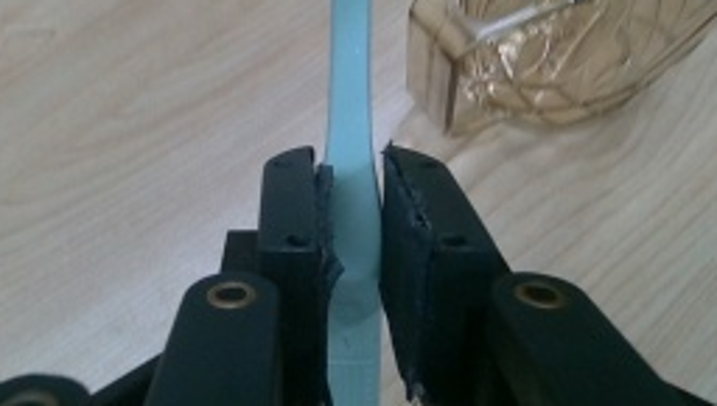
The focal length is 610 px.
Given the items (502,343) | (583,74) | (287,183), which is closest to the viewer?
(502,343)

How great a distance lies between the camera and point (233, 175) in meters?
0.227

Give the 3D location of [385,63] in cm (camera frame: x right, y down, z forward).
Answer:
(1.0, -5.6, 24.2)

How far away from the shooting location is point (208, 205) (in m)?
0.223

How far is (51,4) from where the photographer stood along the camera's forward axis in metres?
0.244

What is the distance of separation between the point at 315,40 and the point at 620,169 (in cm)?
12.5

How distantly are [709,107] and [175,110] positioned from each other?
0.669 feet

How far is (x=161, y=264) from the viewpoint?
0.710ft

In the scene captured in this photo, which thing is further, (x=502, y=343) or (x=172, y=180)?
(x=172, y=180)

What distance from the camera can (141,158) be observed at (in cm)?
22.7

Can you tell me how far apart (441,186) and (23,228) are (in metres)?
0.186

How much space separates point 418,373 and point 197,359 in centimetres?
3.5

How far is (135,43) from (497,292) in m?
0.211

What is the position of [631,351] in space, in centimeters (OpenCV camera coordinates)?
(2.8, 1.5, 6.7)

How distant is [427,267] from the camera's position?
81mm

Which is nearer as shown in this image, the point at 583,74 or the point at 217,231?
the point at 583,74

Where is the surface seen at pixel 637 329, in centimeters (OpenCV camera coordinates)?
(9.2, 4.2, 21.8)

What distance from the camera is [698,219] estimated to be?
23.0cm

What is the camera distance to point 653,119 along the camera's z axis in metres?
0.240

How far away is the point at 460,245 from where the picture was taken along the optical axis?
8.2 centimetres

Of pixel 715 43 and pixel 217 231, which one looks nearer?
pixel 217 231

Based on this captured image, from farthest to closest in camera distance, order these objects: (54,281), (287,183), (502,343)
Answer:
(54,281) → (287,183) → (502,343)
